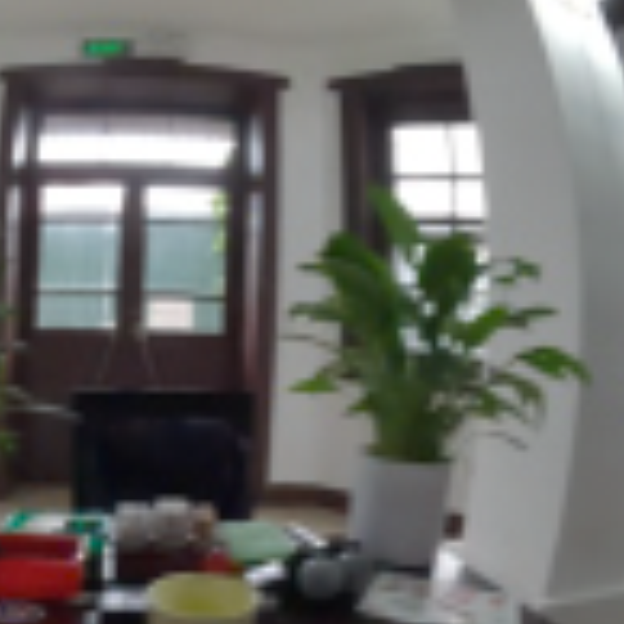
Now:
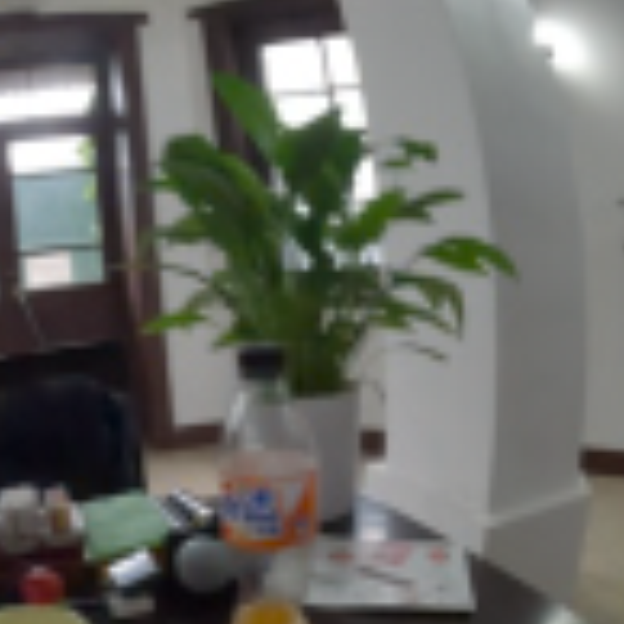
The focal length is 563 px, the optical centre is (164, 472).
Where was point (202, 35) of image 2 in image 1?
[339, 107]
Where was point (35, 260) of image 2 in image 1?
[158, 303]
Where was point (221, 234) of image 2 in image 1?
[362, 321]
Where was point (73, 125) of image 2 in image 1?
[210, 178]
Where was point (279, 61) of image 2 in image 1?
[409, 143]
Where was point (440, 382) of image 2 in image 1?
[520, 471]
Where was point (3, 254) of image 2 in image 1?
[128, 291]
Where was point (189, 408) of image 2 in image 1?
[287, 467]
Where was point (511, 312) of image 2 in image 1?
[589, 414]
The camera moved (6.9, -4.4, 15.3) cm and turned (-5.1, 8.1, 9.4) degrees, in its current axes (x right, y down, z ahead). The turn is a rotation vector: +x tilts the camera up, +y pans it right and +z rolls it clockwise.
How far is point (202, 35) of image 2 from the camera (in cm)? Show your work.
Same point in image 1: (339, 107)
Lens distortion: too large to triangulate
Depth by eye ~ 282.9 cm
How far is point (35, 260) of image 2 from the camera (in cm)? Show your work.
Same point in image 1: (158, 303)
Lens distortion: too large to triangulate
Depth by eye ~ 345.9 cm
